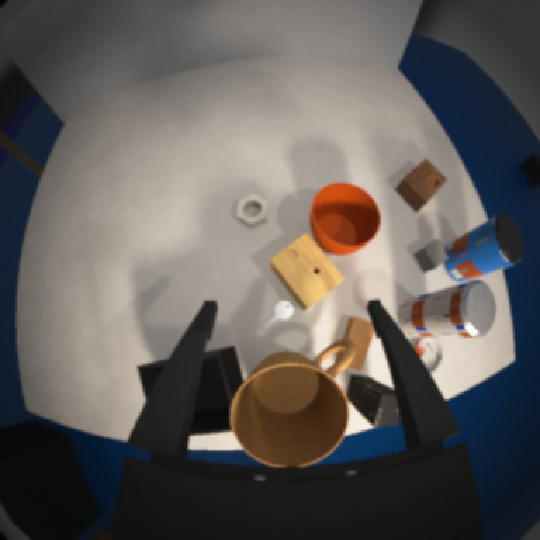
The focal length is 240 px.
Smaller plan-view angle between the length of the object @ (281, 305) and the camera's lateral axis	40 deg
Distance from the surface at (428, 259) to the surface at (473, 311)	5 inches
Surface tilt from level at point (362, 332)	0 deg
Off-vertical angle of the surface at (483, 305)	90 deg
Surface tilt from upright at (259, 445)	0 deg
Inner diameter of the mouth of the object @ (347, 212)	3 inches
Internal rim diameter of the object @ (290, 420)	3 inches
